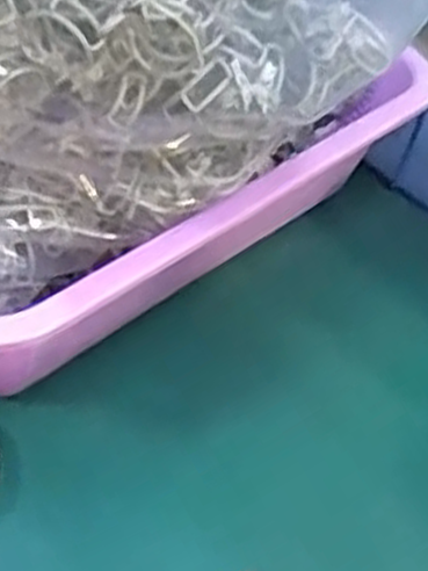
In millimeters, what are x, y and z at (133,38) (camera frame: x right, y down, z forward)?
(-26, -78, 302)

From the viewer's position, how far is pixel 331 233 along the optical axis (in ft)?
1.662

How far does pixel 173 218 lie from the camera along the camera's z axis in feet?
1.246

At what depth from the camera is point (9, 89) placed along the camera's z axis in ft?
1.084

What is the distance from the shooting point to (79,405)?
40.2 centimetres

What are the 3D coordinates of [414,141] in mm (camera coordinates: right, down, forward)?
(110, -78, 517)

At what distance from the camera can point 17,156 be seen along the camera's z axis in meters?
0.356

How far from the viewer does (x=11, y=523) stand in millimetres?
357

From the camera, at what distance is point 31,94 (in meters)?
0.335

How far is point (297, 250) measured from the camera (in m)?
0.492

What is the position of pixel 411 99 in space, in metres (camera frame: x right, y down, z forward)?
(0.097, -0.090, 0.464)

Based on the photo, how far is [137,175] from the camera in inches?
14.18

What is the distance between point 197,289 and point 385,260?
0.110 meters
